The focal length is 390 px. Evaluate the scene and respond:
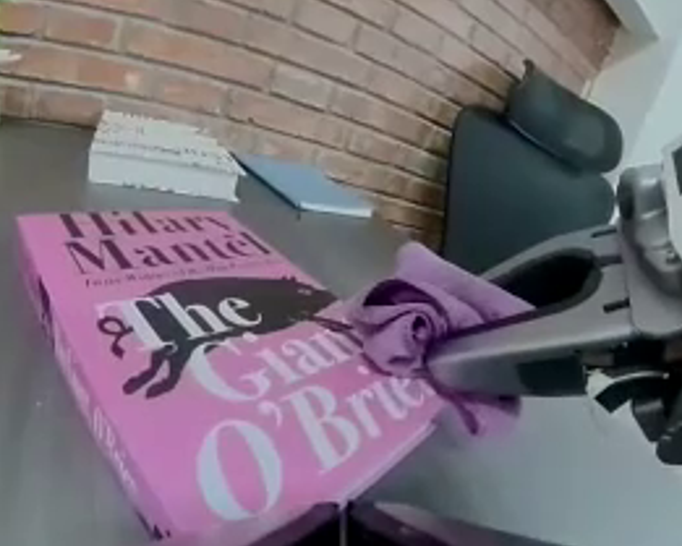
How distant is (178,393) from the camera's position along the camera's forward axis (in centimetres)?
14.2

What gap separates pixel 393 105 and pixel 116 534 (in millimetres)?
801

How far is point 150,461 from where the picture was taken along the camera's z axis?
0.367ft

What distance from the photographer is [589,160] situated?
0.829 m

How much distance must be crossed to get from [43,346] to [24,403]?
0.039 m

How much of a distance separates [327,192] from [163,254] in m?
0.410

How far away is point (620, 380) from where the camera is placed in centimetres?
14.3

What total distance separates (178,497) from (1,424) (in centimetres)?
9.1

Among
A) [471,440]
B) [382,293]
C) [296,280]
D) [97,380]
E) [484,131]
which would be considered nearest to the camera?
[97,380]

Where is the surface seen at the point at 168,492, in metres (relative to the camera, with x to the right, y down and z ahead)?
(-0.054, 0.067, 0.105)

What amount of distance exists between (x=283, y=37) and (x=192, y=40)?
14.9 centimetres

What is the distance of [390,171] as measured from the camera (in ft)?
2.746

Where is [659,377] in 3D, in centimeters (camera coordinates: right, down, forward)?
(13.8, 4.2, 13.9)

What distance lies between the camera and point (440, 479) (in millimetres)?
188

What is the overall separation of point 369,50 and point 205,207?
47.8cm

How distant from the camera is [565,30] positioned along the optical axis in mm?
839

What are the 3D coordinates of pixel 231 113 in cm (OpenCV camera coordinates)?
(-18.3, -27.1, 63.7)

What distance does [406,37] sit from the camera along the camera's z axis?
69.9cm

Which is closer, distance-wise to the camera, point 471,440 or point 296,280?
point 471,440

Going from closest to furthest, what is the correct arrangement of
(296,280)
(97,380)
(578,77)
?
(97,380), (296,280), (578,77)

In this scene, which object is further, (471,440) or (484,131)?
(484,131)

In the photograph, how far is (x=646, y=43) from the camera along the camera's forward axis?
83.8 centimetres

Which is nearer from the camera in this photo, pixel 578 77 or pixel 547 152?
pixel 547 152
